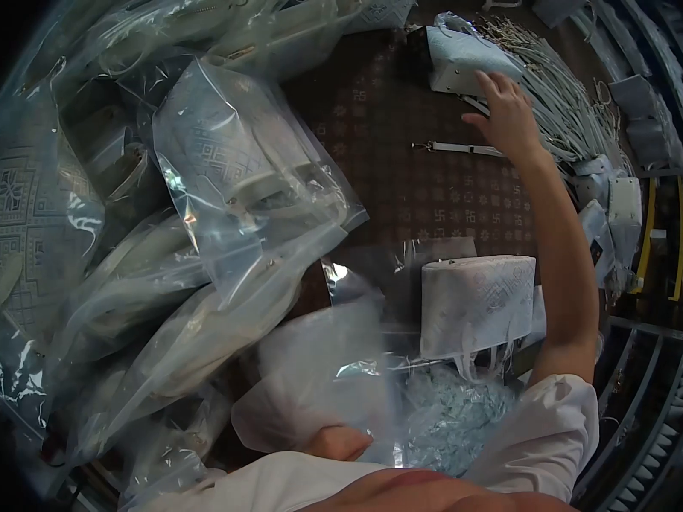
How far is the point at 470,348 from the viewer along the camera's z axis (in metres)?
0.33

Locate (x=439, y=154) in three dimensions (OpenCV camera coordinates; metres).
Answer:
(0.163, -0.173, 0.398)

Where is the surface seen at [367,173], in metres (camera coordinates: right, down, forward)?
(0.038, -0.125, 0.385)

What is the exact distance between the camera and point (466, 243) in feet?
1.34

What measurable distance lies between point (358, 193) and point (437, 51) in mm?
286

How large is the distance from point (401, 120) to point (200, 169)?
1.115 ft

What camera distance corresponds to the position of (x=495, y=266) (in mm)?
316

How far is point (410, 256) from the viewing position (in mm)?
388

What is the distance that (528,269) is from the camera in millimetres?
321

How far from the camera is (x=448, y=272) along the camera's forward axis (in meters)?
0.32

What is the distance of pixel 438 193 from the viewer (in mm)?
404

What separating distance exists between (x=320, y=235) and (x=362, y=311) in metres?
0.18

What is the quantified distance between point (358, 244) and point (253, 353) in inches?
8.85

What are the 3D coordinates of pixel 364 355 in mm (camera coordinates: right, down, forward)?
(30, 140, 347)

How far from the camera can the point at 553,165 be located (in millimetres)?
214

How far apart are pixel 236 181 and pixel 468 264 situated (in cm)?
29.2

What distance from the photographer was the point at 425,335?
349mm
